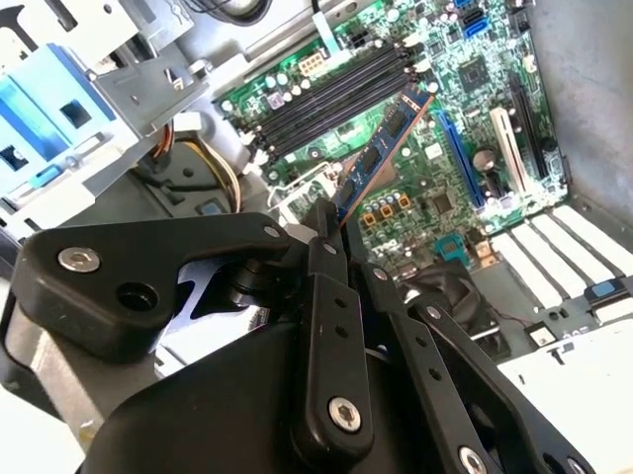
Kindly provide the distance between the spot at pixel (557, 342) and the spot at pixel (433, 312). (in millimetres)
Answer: 206
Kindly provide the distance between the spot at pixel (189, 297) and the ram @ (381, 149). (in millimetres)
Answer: 91
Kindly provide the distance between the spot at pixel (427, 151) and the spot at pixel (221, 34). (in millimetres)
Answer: 201
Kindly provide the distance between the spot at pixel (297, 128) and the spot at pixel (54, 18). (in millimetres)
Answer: 192
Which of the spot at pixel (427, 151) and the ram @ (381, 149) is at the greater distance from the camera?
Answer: spot at pixel (427, 151)
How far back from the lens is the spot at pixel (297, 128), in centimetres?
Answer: 33.5
